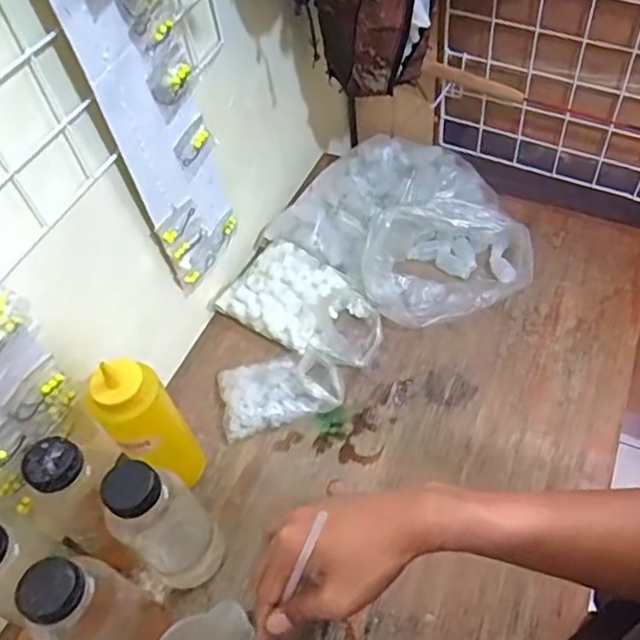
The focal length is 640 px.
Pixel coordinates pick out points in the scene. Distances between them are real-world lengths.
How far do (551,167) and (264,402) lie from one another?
52.2cm

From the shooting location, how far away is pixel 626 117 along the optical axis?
751 millimetres

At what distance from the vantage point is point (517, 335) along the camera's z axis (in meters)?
0.750

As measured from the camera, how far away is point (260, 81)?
746 mm

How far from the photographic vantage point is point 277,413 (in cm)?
70.8

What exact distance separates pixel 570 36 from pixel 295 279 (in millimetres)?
440

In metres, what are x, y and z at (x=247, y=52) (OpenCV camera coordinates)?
(-0.077, -0.293, 0.704)

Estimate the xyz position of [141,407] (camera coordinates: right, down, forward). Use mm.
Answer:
(-149, 73, 575)

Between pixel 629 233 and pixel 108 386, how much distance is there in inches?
26.11

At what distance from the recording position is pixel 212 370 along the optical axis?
2.485ft

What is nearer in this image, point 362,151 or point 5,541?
point 5,541

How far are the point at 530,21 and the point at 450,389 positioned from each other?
449 mm

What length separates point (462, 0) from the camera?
2.451ft

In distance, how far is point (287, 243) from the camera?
810mm

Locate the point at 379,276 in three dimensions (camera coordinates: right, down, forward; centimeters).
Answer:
(7.4, -5.4, 77.0)

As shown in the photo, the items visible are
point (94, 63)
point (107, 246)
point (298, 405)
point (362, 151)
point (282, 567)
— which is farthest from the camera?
point (362, 151)

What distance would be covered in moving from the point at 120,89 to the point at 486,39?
483mm

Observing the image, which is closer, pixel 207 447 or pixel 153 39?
pixel 153 39

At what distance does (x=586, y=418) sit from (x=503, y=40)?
1.551ft

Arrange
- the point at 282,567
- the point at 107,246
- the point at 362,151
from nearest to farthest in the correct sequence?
1. the point at 282,567
2. the point at 107,246
3. the point at 362,151

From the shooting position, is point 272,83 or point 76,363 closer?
point 76,363

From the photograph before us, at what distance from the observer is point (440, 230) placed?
0.804 meters

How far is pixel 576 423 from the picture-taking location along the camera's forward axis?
0.677 metres
